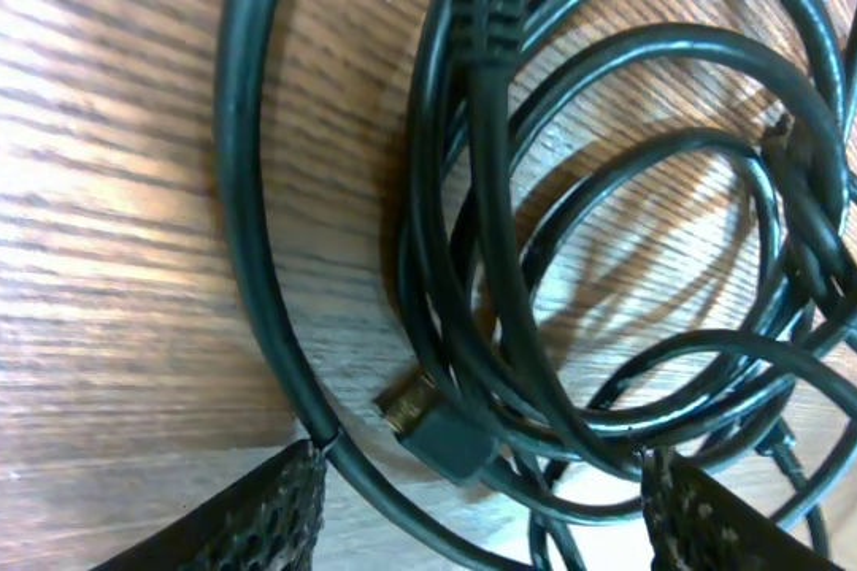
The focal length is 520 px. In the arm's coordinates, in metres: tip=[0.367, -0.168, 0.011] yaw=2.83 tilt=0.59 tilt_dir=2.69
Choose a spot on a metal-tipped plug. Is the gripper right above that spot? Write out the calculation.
Metal-tipped plug: pixel (432, 427)
Going straight down, the gripper lands at: (445, 418)
Error right in the picture: about -0.003 m
Error up in the picture: about -0.002 m
Picture right, in the arm's axes = (cos(yaw), sin(yaw)) = (cos(2.83), sin(2.83)) = (-0.952, 0.307)
Picture up, in the arm's axes = (-sin(yaw), cos(yaw)) = (-0.307, -0.952)
Move = error right * picture right + error up * picture up = -0.003 * (-0.952, 0.307) + (-0.002) * (-0.307, -0.952) = (0.003, 0.001) m
New position = tip + move = (0.367, -0.168) + (0.003, 0.001) = (0.370, -0.167) m
Length of the move = sqrt(0.003^2 + 0.001^2) = 0.003 m
Lined up (within 0.02 m)? 0.003 < 0.02, so yes
